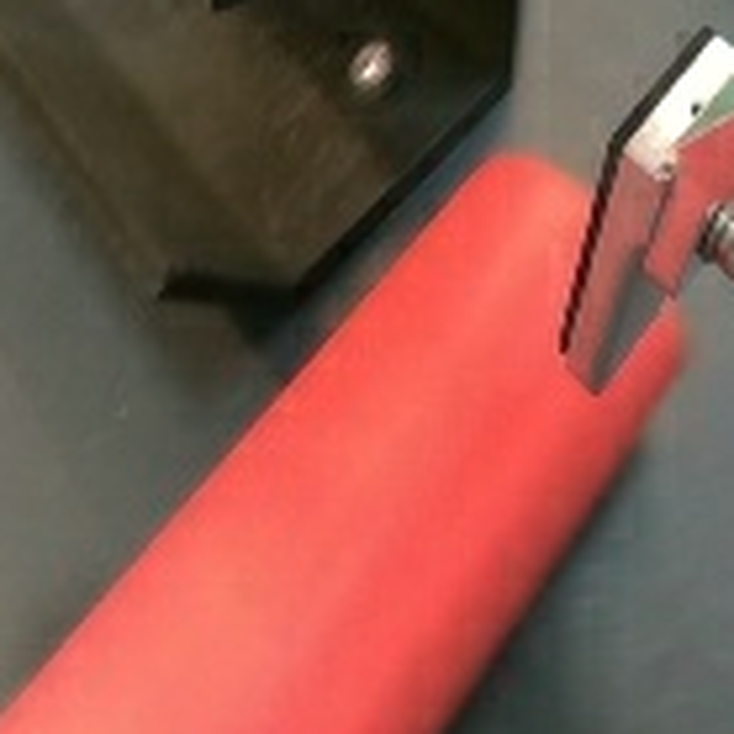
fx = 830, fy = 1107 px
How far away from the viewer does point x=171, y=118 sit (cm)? 21.0cm from the camera.
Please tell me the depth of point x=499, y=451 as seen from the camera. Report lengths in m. I'd say 0.140m.
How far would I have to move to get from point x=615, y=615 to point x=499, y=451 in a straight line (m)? roughly 0.042m
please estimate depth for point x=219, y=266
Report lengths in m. Estimated at 0.169m.
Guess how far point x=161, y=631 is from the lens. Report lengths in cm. It's about 12.7cm away.
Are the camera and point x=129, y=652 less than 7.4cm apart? no
